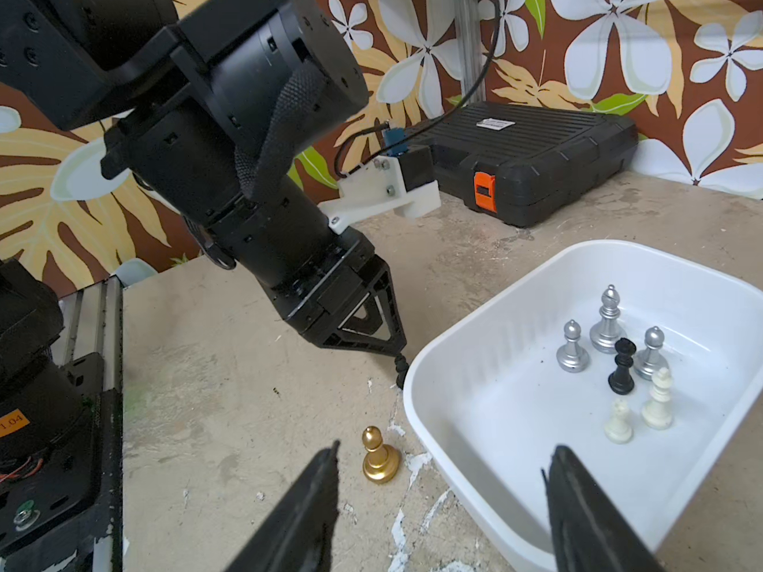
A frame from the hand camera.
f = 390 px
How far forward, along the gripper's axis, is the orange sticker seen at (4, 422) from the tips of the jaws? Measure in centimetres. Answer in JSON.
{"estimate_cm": 14.6}
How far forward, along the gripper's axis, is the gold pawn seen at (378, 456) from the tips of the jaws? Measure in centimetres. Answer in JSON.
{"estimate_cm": 11.8}
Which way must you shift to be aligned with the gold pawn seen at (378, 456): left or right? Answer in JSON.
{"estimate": "left"}
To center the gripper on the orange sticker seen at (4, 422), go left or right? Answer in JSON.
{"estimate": "left"}
